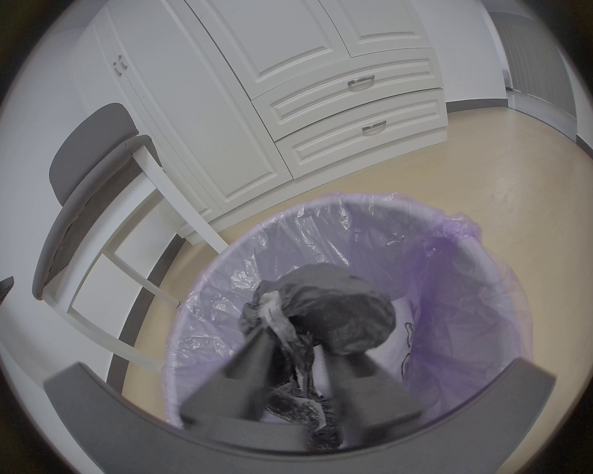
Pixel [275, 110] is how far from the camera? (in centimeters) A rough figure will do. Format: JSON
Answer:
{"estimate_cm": 49}
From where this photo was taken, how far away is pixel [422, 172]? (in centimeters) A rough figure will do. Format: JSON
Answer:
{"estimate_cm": 47}
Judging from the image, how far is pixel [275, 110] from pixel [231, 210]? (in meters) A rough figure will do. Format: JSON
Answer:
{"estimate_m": 0.52}
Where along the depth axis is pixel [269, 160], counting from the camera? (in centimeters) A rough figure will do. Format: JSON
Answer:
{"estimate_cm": 63}
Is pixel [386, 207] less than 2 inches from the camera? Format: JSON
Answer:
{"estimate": false}
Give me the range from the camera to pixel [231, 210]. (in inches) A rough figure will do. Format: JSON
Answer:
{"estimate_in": 31}
